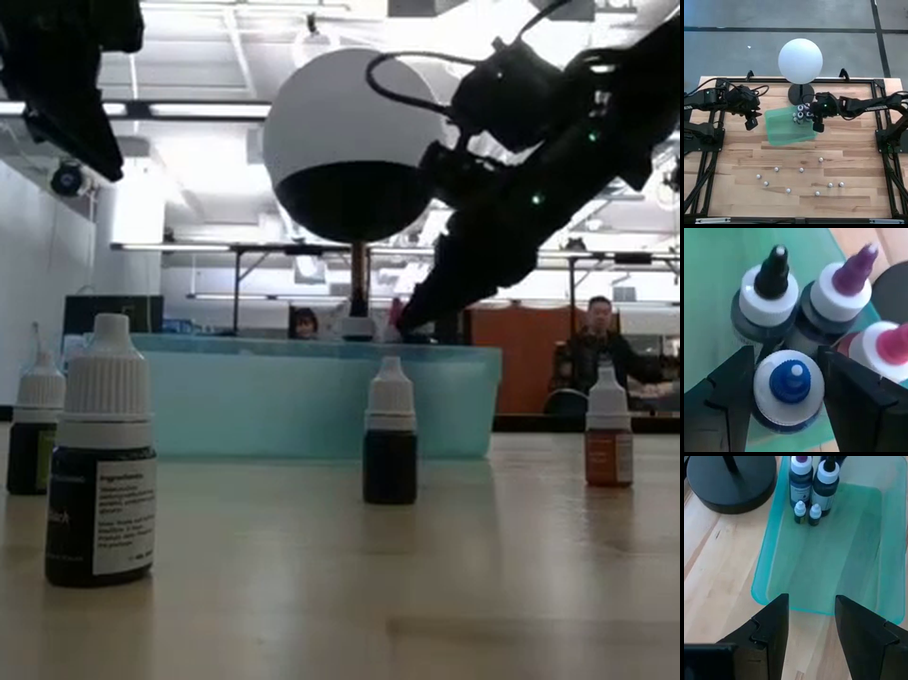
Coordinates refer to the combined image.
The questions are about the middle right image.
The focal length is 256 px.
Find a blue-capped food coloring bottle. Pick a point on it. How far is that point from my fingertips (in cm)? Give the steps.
Where the fingertips would meet: pixel (788, 355), depth ≈ 10.9 cm
Blue-capped food coloring bottle: pixel (788, 384), depth ≈ 8.1 cm
Ahead = object depth - fingertip depth = 8.1 - 10.9 = -2.8 cm
Right of the fingertips ≈ -0.3 cm
Down from the fingertips ≈ 0.5 cm
Distance = √(ahead² + right² + down²) = √((-2.8)² + (-0.3)² + 0.5²) = 2.9 cm
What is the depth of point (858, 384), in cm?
6.9
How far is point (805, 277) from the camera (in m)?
0.24
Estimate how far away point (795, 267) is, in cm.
24.8
